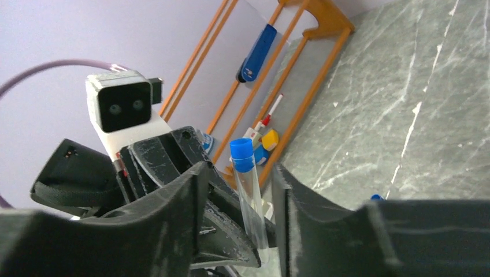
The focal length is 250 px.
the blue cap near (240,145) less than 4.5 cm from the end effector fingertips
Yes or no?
Yes
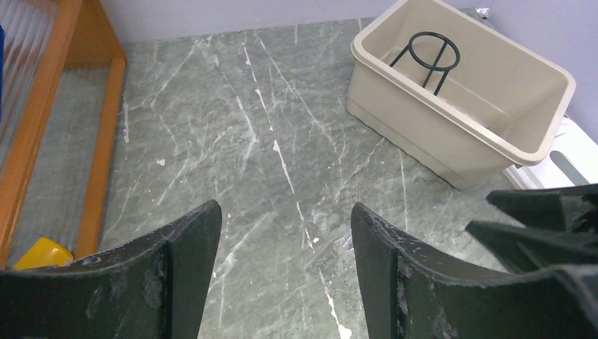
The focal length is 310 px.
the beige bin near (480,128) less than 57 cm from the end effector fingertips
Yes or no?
Yes
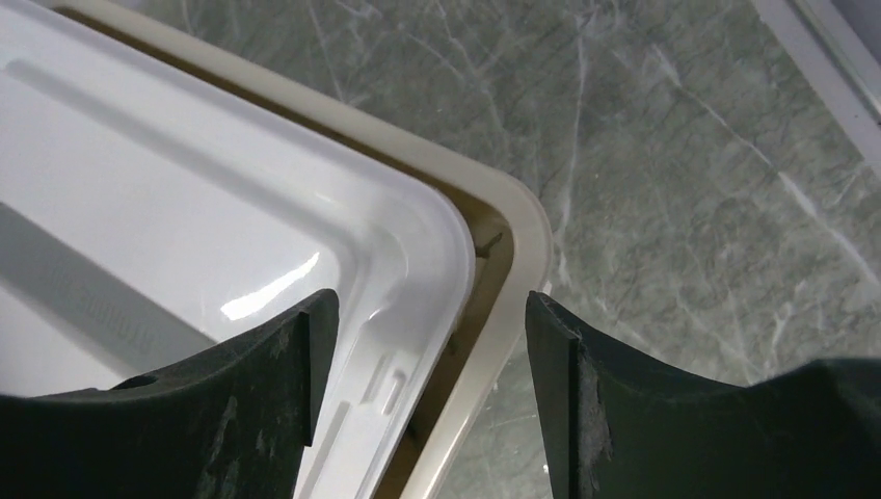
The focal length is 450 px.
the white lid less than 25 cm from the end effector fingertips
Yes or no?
Yes
